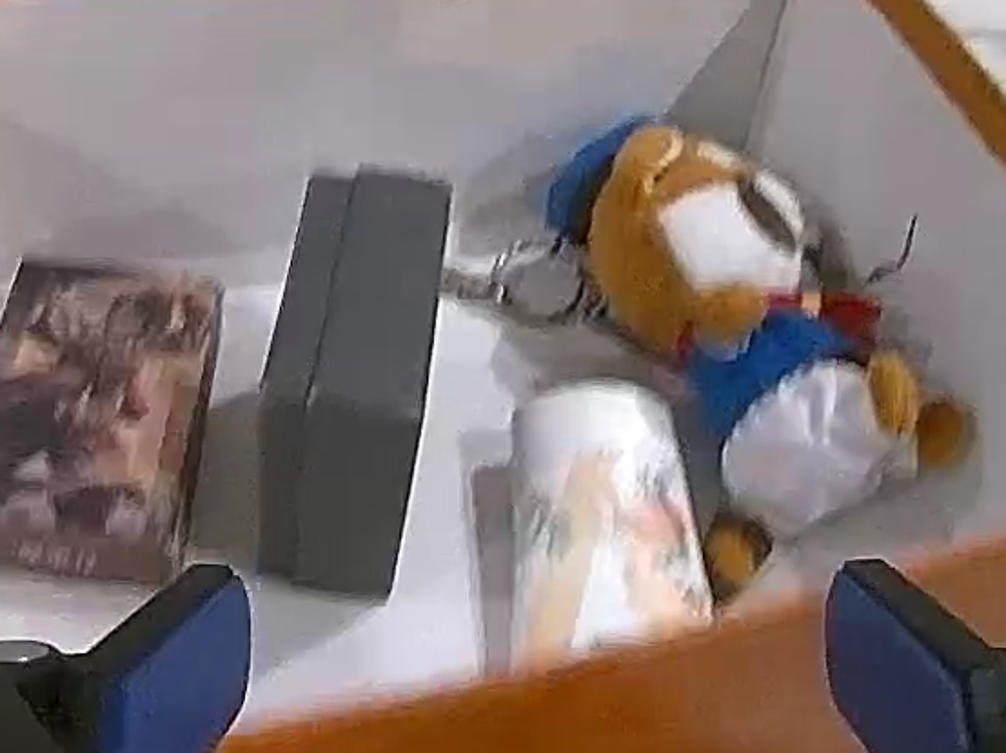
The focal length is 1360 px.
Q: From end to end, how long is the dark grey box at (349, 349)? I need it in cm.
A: 9.9 centimetres
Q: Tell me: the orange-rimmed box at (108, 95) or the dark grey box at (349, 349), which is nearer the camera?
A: the dark grey box
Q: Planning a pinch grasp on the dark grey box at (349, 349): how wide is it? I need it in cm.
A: 3.3 centimetres
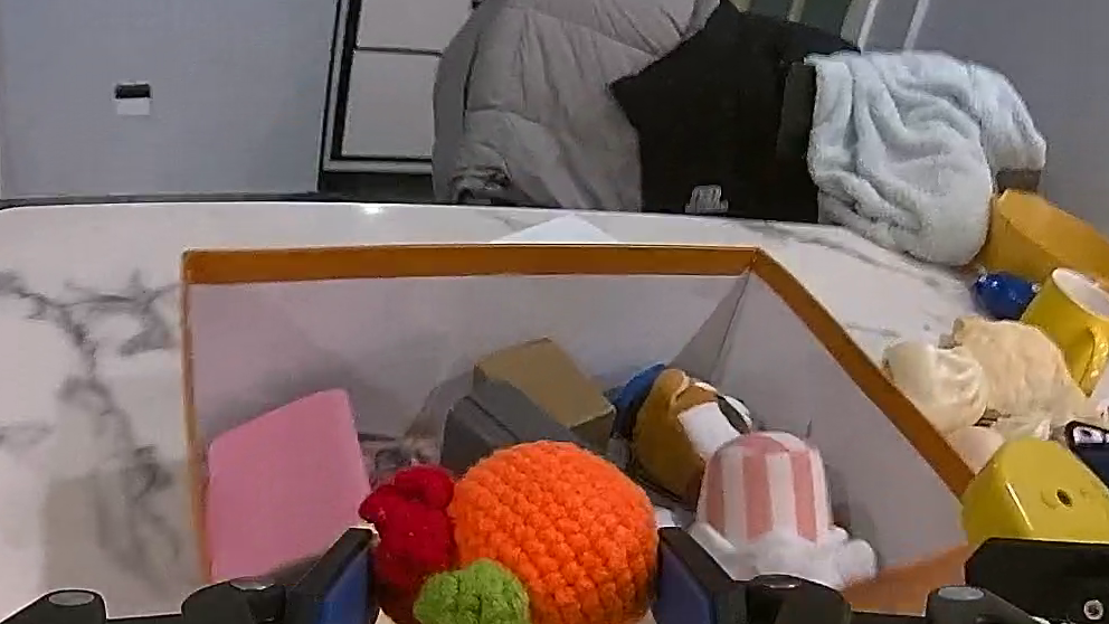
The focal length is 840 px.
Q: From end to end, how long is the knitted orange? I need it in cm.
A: 3.8 centimetres
